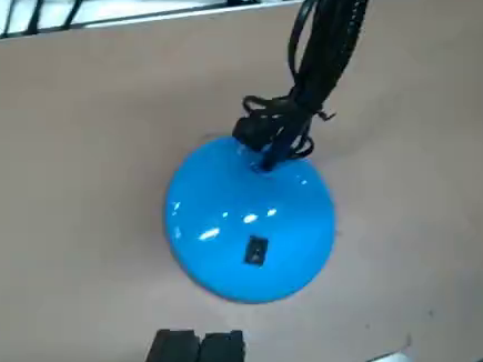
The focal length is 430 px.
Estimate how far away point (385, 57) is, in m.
0.431
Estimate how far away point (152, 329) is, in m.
0.311
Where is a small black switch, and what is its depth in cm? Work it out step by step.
Position in the image: (254, 250)
Endpoints: (252, 264), (259, 237)
Size in pixels = sqrt((259 - 252)^2 + (264 - 237)^2) = 28 px
Physical size: about 2.0 cm
Depth = focal length * physical size / size in pixels = 430 * 2.0 / 28 = 30.7 cm
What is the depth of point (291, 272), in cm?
33.4
